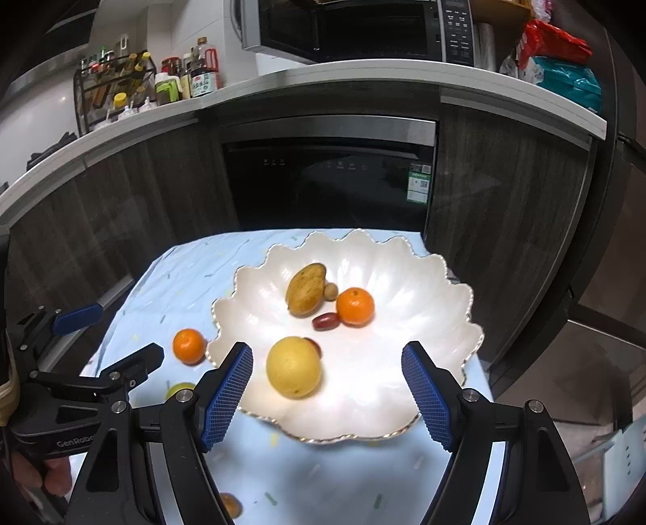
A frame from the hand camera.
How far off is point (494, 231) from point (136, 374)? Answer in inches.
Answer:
~22.7 inches
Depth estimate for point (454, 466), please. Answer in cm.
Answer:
~4.5 centimetres
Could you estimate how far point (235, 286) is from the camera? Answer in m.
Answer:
~0.292 metres
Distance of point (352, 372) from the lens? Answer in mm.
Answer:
~252 millimetres
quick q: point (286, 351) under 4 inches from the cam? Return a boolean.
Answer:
False
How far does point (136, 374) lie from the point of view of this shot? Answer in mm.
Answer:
~109 millimetres
